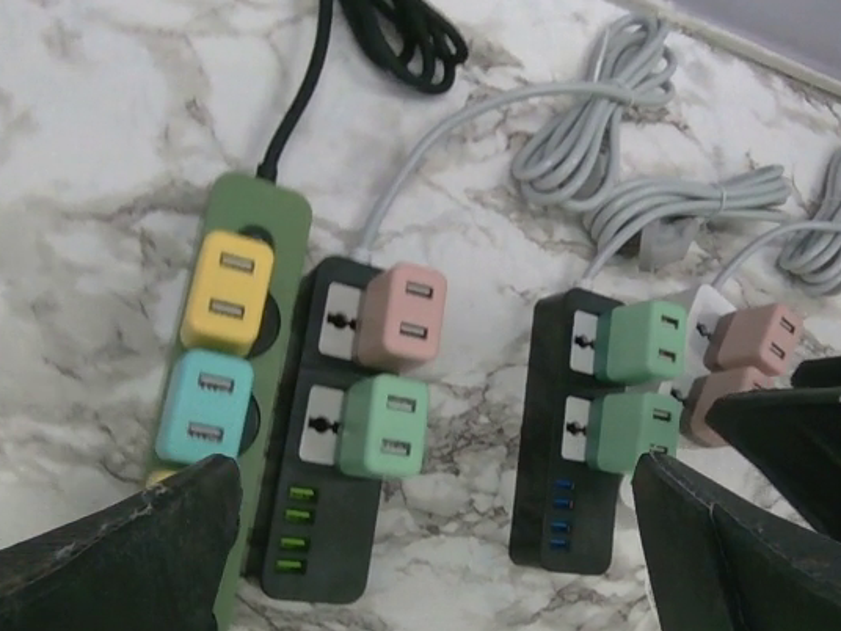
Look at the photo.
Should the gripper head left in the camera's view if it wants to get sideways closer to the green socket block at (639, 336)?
No.

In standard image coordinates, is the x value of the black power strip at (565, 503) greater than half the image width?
Yes.

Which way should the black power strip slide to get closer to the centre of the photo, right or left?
Left.

